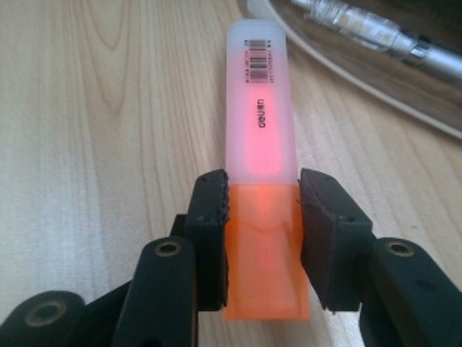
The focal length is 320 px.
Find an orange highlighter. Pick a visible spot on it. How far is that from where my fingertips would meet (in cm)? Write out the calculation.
Where the fingertips would meet: pixel (260, 196), depth ≈ 11.2 cm
Orange highlighter: pixel (264, 227), depth ≈ 8.3 cm
Forward = object depth - fingertip depth = 8.3 - 11.2 = -2.9 cm
Right of the fingertips ≈ -0.1 cm
Down from the fingertips ≈ 0.6 cm
Distance = √(forward² + right² + down²) = √((-2.9)² + (-0.1)² + 0.6²) = 3.0 cm
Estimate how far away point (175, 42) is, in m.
0.158
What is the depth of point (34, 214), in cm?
12.7
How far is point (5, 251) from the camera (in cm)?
12.2
